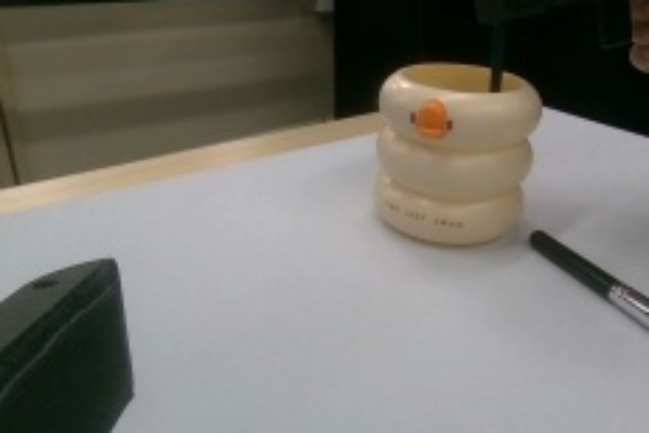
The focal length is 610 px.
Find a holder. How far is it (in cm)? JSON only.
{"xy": [459, 156], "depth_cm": 36.2}
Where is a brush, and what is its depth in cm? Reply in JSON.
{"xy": [619, 296], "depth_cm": 33.6}
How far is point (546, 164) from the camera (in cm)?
53.9
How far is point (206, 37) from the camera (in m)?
1.615
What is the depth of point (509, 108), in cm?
35.4
